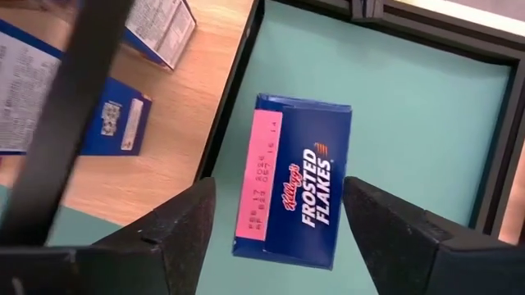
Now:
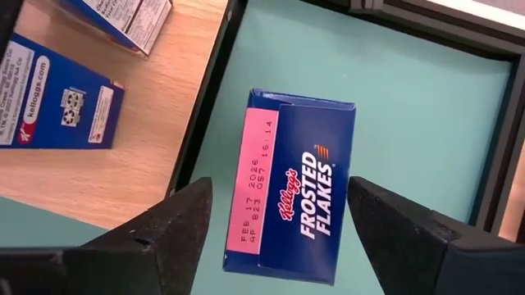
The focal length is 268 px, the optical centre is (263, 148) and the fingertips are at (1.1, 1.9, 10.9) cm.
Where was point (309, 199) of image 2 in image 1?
[310, 191]
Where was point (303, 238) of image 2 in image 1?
[304, 227]
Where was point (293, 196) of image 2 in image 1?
[295, 188]
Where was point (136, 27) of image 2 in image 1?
[166, 45]
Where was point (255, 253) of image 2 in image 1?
[261, 239]
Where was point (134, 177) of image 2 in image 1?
[157, 181]
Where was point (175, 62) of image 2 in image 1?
[198, 76]
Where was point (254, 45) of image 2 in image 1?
[269, 57]
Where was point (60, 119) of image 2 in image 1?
[100, 129]
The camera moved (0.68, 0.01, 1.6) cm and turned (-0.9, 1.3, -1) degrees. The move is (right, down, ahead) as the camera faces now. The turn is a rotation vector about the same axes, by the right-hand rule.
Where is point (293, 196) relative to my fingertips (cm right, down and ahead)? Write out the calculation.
Same point in image 1: (295, 188)
Lens distortion: too large to triangulate
Estimated depth ~ 10.8 cm
Right of the camera = (x - centre x) * depth / focal length = (293 - 263) * 10.8 / 268 = 1.2 cm
Down from the camera = (y - centre y) * depth / focal length = (196 - 148) * 10.8 / 268 = 1.9 cm
Offset = (right, down, depth) - fingertips = (1.2, 1.9, 10.8) - (1.1, 1.9, 10.9) = (0.1, 0.0, -0.1) cm
Would the fingertips close on that exact spot? yes
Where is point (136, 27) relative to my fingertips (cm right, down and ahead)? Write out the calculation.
Same point in image 1: (166, 45)
Lens distortion: small
With the camera's turn undone = (166, 45) rotated by (0.9, -1.3, 1) degrees = (160, 37)
Disparity in x = 160 - 136 = 24 px
Pixels from centre = 160 - 263 = -103 px
Depth = (focal length * move right - pixels from centre * move ahead) / disparity = (268 * 0.68 - (-103) * 1.6) / 24 = (182.24 - (-164.8)) / 24 = 347.04 / 24 = 14.5 cm
Right of the camera = (x - centre x) * depth / focal length = (136 - 263) * 14.5 / 268 = -6.9 cm
Down from the camera = (y - centre y) * depth / focal length = (27 - 148) * 14.5 / 268 = -6.5 cm
Offset = (right, down, depth) - fingertips = (-6.9, -6.5, 14.5) - (1.1, 1.9, 10.9) = (-8.0, -8.4, 3.6) cm
Would the fingertips close on that exact spot? no
